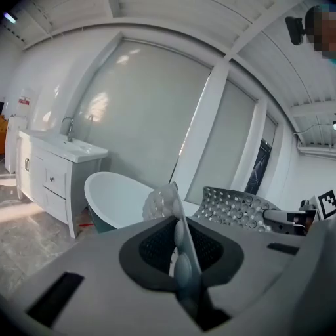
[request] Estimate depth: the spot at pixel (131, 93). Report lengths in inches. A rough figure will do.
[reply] 41in
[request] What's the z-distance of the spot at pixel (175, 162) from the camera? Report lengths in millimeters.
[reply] 1279mm
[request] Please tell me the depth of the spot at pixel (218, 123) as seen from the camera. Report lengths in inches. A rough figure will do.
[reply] 49in
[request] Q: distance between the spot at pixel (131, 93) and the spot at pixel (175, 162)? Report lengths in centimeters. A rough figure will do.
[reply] 105cm
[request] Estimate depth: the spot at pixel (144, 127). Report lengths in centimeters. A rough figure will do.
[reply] 115cm
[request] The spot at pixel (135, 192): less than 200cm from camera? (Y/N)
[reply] Y
